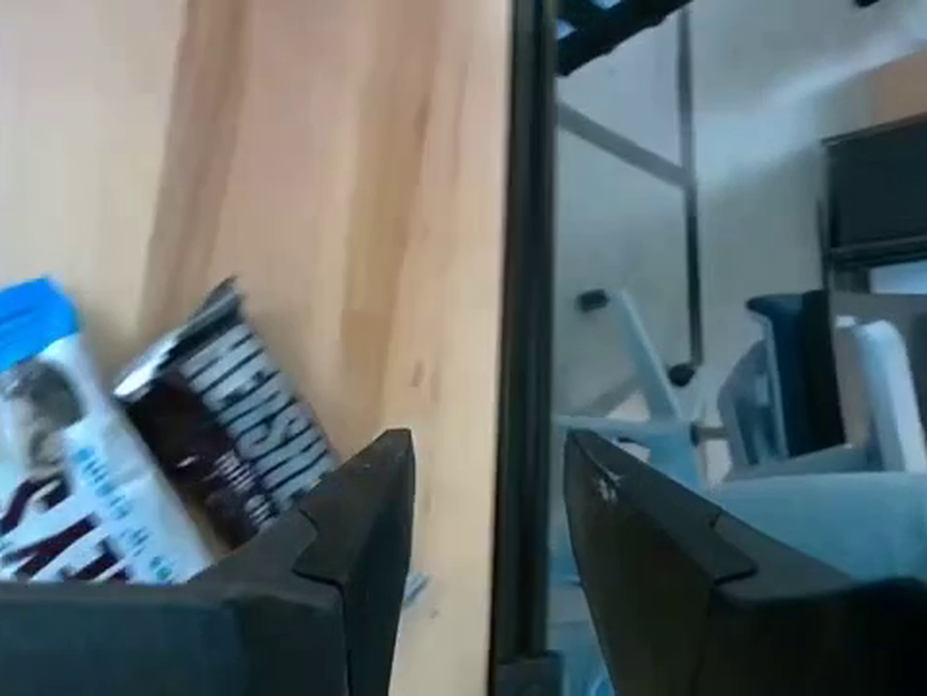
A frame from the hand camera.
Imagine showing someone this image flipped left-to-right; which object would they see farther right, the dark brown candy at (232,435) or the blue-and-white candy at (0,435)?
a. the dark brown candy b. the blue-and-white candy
b.
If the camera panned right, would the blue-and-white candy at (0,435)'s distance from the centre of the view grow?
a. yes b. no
a.
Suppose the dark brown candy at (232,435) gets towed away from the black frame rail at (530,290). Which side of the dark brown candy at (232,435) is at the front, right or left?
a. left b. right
a.
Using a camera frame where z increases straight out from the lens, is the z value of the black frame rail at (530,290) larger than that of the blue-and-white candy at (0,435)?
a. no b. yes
b.
